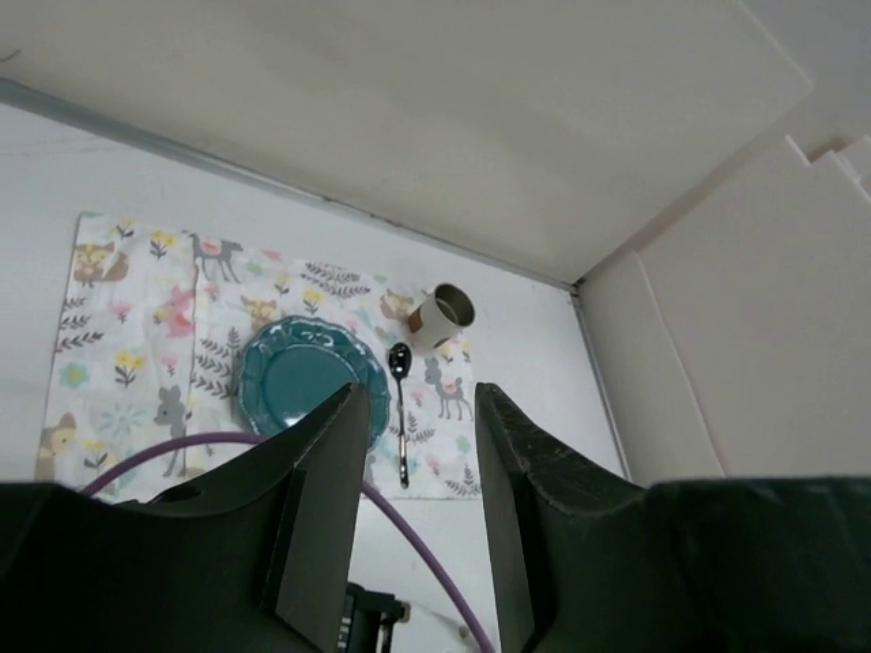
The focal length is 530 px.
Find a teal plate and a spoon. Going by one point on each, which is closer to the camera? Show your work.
Teal plate: at (301, 359), depth ≈ 68.5 cm
Spoon: at (400, 354), depth ≈ 77.9 cm
Compare the depths: 68.5 < 77.9
Answer: teal plate
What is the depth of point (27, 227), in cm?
57.4
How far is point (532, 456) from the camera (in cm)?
9.0
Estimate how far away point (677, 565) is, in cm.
3.3
